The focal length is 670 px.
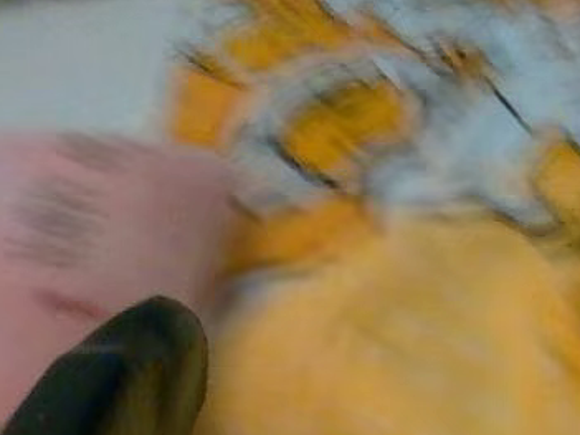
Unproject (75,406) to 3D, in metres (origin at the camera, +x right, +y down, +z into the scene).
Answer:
(-0.022, 0.019, 0.070)

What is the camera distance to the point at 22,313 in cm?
22.3

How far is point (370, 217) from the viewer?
39.1cm

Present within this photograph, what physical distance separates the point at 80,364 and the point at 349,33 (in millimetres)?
607

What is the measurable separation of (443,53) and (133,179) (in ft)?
1.155

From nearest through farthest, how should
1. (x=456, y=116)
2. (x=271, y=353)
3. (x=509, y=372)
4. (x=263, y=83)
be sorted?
(x=509, y=372) < (x=271, y=353) < (x=456, y=116) < (x=263, y=83)

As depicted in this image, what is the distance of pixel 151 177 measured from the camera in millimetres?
308

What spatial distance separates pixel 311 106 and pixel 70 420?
0.483m

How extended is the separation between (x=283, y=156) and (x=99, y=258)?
0.800ft

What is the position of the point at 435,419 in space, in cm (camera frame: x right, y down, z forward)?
(4.9, 6.8, 21.7)

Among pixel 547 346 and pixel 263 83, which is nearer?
pixel 547 346

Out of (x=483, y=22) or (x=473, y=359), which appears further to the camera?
(x=483, y=22)

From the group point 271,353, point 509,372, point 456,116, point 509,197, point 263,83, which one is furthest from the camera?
point 263,83

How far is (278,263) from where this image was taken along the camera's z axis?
379mm

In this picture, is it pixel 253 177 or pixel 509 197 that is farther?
pixel 253 177

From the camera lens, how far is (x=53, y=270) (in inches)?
9.46

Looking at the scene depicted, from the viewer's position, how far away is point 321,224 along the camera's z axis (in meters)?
0.400

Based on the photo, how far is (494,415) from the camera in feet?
0.699

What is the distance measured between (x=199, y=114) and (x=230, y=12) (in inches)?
10.41

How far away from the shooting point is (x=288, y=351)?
267 millimetres

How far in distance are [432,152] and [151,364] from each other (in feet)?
1.227

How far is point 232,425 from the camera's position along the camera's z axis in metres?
0.264

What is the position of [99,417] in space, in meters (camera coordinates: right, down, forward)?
(-0.019, 0.020, 0.069)
